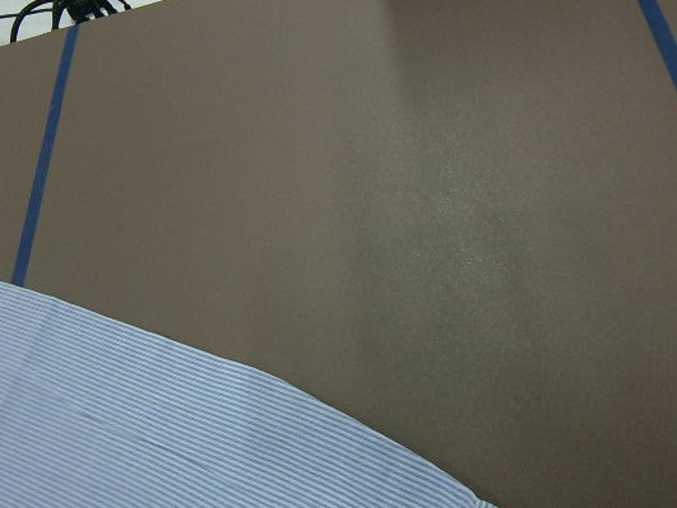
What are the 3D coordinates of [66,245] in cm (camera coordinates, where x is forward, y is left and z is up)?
(36.9, 16.8, 0.6)

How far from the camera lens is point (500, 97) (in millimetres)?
335

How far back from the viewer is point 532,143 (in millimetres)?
316

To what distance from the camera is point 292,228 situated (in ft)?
1.086

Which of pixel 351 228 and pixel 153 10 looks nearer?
pixel 351 228

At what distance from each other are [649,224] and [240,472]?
8.94 inches

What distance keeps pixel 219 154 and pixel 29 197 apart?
13.6 centimetres

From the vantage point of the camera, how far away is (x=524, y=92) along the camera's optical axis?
33.2 centimetres

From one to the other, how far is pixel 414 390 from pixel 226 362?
0.324ft

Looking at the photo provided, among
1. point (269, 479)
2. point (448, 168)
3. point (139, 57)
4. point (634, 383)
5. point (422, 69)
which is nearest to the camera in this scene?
point (634, 383)

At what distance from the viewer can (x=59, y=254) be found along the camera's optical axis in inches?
14.46

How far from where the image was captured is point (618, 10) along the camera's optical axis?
0.340 metres

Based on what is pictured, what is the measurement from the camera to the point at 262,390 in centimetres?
29.2

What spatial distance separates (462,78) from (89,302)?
255 millimetres

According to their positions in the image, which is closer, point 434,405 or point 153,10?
point 434,405

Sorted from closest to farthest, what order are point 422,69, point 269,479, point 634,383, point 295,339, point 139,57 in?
point 634,383
point 269,479
point 295,339
point 422,69
point 139,57

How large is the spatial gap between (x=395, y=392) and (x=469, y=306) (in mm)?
55

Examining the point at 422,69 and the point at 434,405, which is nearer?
the point at 434,405

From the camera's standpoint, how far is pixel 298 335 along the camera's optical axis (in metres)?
0.301

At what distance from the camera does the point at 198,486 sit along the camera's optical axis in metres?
0.280

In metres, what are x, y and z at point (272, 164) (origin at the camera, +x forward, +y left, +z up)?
(0.355, 0.040, 0.054)

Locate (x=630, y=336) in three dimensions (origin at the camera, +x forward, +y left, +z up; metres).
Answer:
(0.259, -0.129, -0.037)

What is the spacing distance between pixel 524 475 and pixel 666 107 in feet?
0.663
